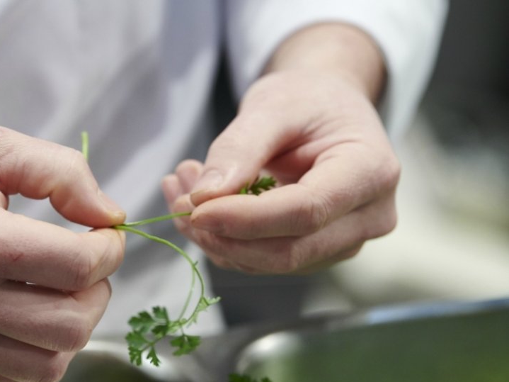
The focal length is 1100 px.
The spot at (261, 63) further away than the parsley sprig at (158, 315)? Answer: Yes
Range to the spot at (320, 247)? Answer: 60.3 centimetres
Could you estimate how far the thin green stem at (173, 246) is from the camera? Answer: 51.9 centimetres
